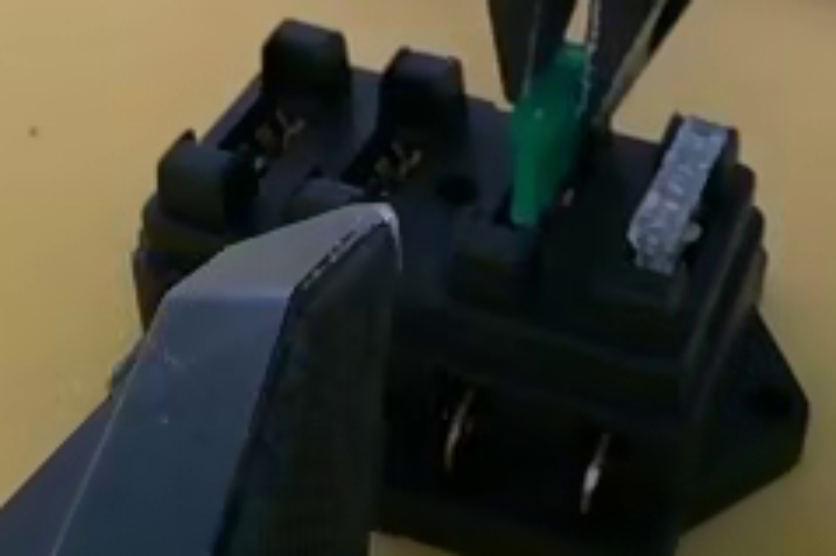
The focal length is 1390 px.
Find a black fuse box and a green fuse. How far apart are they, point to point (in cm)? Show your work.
Black fuse box: at (585, 403), depth ≈ 13.8 cm
Green fuse: at (547, 120), depth ≈ 14.0 cm
Offset in the image plane ≈ 2.9 cm
Depth offset = 14.0 − 13.8 = 0.2 cm
Total distance = √(offset in the image plane² + depth offset²) = √(2.9² + 0.2²) = 2.9 cm
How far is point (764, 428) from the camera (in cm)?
15.4
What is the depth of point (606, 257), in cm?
13.9
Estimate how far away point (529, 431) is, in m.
0.14
